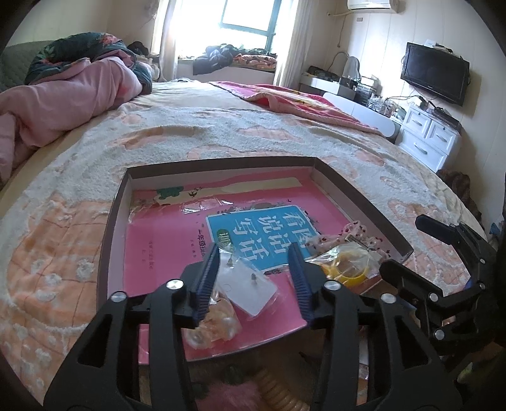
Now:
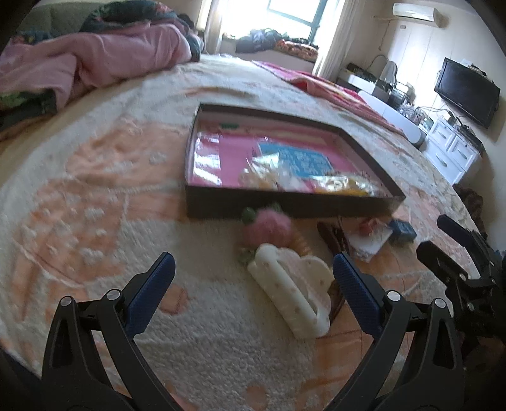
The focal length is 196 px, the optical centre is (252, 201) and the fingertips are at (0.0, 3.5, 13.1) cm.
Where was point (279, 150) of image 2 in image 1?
[237, 223]
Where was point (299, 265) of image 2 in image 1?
out of view
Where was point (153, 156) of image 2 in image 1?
[80, 266]
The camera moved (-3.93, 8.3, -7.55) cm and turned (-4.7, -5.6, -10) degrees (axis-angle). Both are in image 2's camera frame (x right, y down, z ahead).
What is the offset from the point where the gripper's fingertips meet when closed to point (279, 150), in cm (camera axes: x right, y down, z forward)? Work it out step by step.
Same point in image 1: (237, 223)
Lens distortion: small
Without the rotation = (237, 223) rotated by (4.7, 5.6, 10) degrees = (254, 206)
Disparity in y = 206 - 150 = 56 px
Pixels from centre = 206 - 201 = 5 px
Depth = (focal length × move down - pixels from centre × move ahead) / disparity = (196 × 8.3 - 5 × (-7.55)) / 56 = (1626.8 - (-37.75)) / 56 = 1664.55 / 56 = 29.7 cm
Right of the camera ≈ 4.2 cm
Down from the camera ≈ -8.0 cm
From the fingertips = (right, down, depth) - fingertips = (4.2, -8.0, 29.7) - (0.0, 3.5, 13.1) = (4.2, -11.5, 16.6) cm
Would closing now pinch that exact spot? no
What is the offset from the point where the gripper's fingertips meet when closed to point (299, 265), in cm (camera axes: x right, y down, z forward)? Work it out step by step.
Same point in image 1: out of view, so can't triangulate
Depth ≈ 13.1 cm
Right of the camera ≈ 3.3 cm
Down from the camera ≈ 4.5 cm
From the fingertips = (right, down, depth) - fingertips = (3.3, 4.5, 13.1) - (0.0, 3.5, 13.1) = (3.3, 1.0, 0.0) cm
Would closing now pinch that exact spot? maybe
